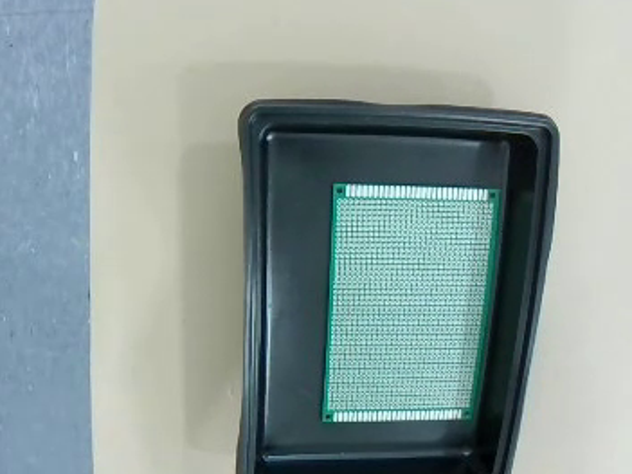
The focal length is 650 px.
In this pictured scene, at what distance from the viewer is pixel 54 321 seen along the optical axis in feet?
3.88

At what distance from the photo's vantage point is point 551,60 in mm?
296

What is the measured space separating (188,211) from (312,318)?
7.7 cm

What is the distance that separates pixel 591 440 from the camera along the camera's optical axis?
34.8cm

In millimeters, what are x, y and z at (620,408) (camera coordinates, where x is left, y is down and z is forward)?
(-181, 93, 345)

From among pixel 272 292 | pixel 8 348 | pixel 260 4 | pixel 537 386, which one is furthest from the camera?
pixel 8 348

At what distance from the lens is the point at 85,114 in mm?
1110

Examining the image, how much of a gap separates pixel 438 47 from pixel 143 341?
0.20 meters

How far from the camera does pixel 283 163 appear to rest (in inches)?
11.41

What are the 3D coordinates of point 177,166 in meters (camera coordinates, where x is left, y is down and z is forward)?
(0.061, -0.032, 0.287)

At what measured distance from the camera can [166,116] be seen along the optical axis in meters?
0.28

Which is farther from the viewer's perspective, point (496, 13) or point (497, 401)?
point (497, 401)

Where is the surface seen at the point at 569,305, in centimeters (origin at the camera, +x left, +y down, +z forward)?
(-13.5, 3.3, 32.6)

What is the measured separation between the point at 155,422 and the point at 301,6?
0.21 metres

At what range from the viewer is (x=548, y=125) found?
0.27 metres

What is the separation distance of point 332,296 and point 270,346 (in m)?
0.04

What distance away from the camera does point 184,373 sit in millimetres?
309

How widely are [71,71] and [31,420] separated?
0.71 meters

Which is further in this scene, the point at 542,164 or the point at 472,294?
the point at 472,294

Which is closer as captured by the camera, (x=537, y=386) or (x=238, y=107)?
(x=238, y=107)

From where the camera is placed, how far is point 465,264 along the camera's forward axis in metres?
0.31

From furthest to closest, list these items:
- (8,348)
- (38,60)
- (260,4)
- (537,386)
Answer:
(8,348) → (38,60) → (537,386) → (260,4)

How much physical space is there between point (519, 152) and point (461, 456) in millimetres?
159
